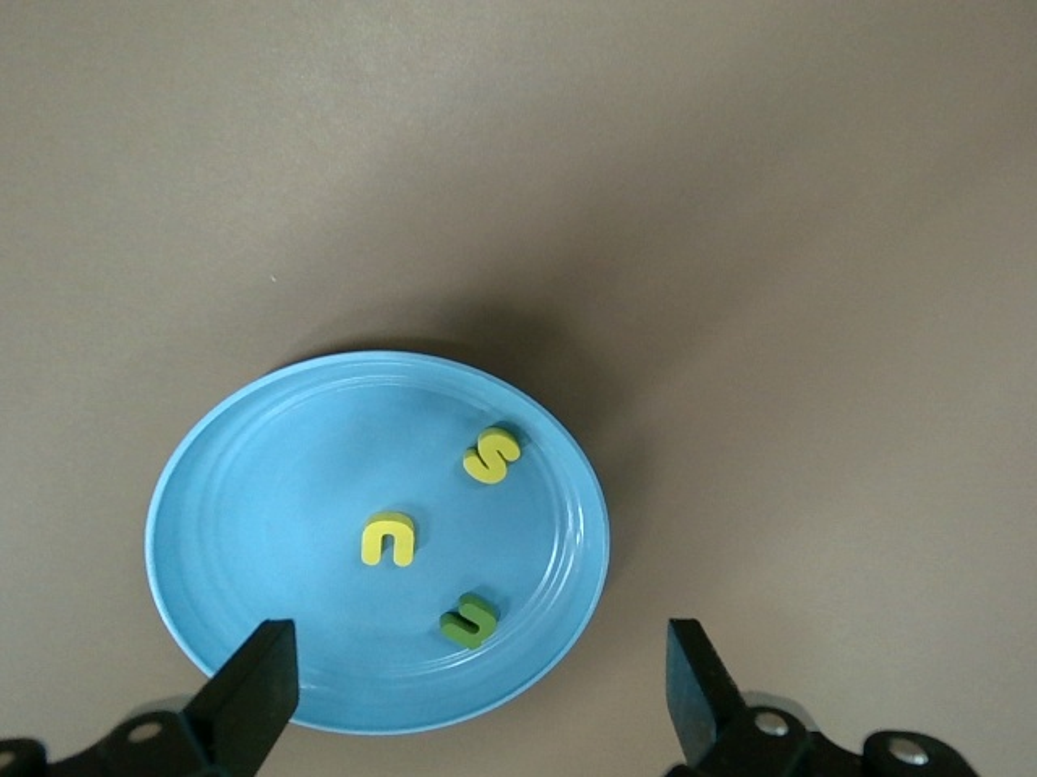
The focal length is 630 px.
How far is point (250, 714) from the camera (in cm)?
12.4
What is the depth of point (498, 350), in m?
0.272
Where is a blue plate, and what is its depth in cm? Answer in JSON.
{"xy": [245, 534], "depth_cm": 27.9}
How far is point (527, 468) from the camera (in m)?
0.282
